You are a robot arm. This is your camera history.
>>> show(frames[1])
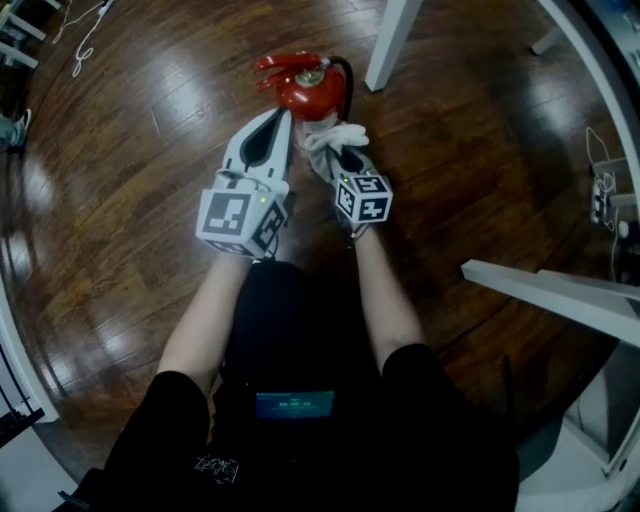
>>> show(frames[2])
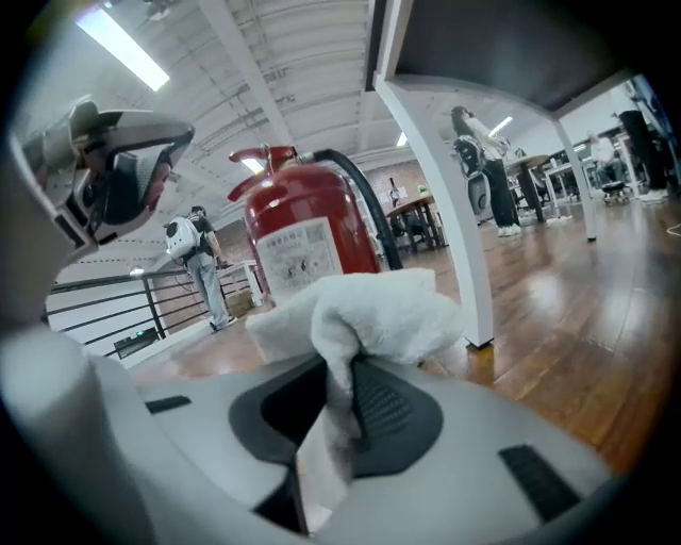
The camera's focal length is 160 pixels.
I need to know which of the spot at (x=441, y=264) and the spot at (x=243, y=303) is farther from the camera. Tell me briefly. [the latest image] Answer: Farther: the spot at (x=243, y=303)
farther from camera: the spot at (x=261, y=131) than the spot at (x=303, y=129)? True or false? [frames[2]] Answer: false
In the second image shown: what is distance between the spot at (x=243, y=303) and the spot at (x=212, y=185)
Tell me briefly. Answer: approx 8.4 ft
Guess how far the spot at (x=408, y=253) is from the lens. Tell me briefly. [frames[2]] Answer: About 8.6 ft from the camera.
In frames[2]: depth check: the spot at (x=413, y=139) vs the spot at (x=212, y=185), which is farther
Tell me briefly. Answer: The spot at (x=212, y=185).
